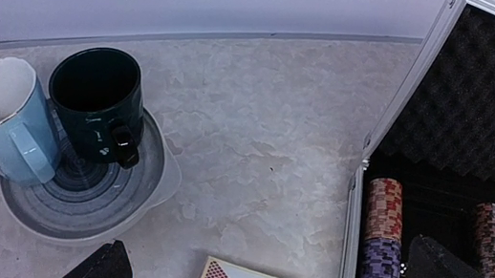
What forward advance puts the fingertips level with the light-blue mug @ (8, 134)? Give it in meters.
0.112 m.
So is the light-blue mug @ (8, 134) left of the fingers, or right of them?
Left.
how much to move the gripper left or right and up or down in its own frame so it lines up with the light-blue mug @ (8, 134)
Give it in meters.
Left 0.196 m; down 0.029 m.
